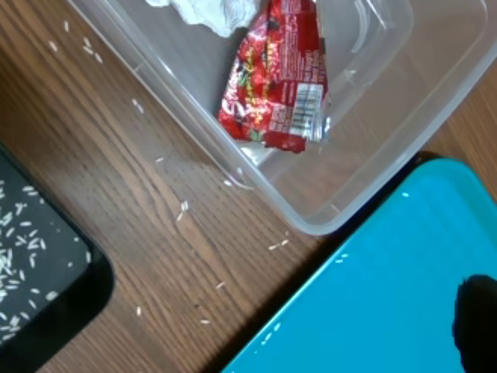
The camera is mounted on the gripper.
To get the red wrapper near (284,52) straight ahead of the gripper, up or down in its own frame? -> Down.
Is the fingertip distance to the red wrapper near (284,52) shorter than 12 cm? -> No.
